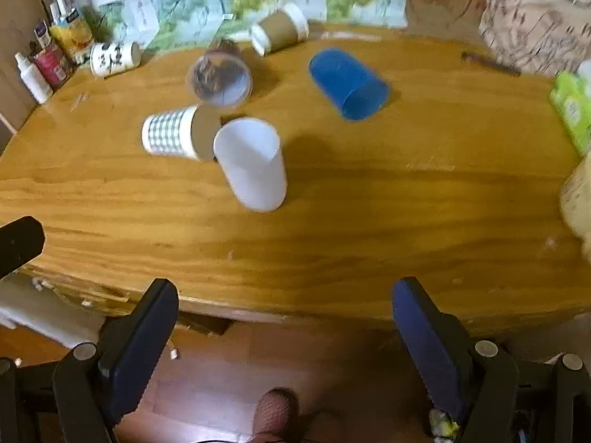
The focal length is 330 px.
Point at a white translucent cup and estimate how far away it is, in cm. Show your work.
Position in the image: (247, 145)
Edge pixels: (234, 119), (277, 207)
Span in pixels = sqrt((277 - 234)^2 + (207 - 119)^2) = 98 px
Actual span: about 10.4 cm
Distance = focal length * actual span / span in pixels = 330 * 10.4 / 98 = 35.0 cm
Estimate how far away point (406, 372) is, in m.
0.866
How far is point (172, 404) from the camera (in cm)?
87.4
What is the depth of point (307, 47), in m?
0.528
